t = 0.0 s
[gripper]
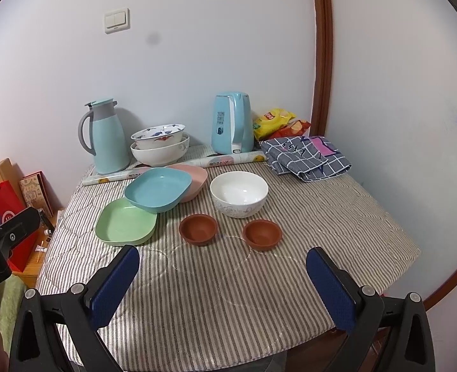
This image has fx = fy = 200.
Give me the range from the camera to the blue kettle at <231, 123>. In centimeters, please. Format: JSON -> {"answer_cm": 58.7}
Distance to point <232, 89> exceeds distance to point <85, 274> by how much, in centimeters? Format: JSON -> {"answer_cm": 39.6}
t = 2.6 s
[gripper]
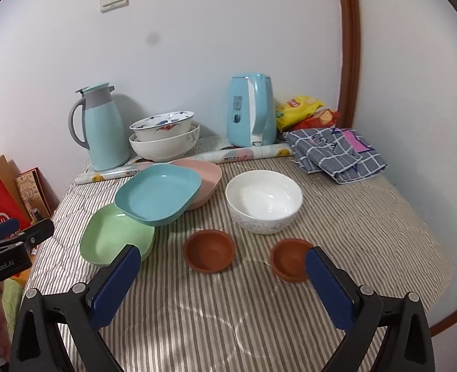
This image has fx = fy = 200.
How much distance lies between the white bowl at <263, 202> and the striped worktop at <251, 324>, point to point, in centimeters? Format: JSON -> {"answer_cm": 20.8}
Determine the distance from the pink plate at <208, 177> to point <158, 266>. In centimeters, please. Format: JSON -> {"answer_cm": 22.4}
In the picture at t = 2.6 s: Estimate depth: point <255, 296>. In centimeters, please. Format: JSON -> {"answer_cm": 22.7}
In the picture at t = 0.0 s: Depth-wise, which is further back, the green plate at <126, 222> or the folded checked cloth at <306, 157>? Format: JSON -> {"answer": "folded checked cloth"}
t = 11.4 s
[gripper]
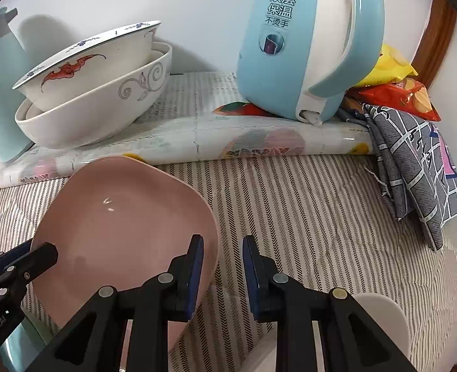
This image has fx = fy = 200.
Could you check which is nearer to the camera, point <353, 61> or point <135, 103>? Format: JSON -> {"answer": "point <353, 61>"}
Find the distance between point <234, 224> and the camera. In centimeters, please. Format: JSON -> {"answer_cm": 15.3}
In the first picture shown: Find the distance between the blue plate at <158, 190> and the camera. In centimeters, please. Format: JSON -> {"answer_cm": 44.0}
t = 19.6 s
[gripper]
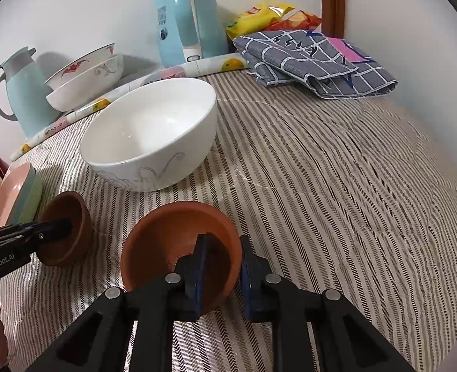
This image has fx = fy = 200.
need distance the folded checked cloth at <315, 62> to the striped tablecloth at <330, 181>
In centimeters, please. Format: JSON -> {"answer_cm": 19.7}
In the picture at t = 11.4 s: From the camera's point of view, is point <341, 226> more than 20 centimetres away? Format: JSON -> {"answer": false}
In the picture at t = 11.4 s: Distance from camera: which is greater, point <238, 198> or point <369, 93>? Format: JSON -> {"answer": "point <369, 93>"}
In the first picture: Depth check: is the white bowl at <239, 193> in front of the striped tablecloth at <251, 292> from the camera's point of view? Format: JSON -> {"answer": false}
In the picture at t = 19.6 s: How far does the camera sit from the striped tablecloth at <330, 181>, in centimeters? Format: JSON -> {"answer_cm": 15.5}
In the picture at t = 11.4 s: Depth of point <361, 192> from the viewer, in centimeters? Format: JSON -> {"answer_cm": 18.2}
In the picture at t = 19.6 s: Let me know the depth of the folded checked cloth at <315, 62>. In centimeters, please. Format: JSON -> {"answer_cm": 22.9}
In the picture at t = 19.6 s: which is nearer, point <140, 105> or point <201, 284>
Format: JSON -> {"answer": "point <201, 284>"}
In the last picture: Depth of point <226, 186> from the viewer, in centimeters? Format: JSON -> {"answer_cm": 16.1}
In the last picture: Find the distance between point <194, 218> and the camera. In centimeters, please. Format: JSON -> {"answer_cm": 11.9}
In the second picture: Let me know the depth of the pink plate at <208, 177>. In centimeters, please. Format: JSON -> {"answer_cm": 43.0}
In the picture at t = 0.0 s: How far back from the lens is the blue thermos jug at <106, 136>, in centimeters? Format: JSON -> {"answer_cm": 50.6}
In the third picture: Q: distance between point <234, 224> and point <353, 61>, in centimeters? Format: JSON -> {"answer_cm": 15.8}
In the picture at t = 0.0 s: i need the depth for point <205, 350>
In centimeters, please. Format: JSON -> {"answer_cm": 19.7}
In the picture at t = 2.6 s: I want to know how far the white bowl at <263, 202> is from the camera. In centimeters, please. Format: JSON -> {"answer_cm": 34.6}
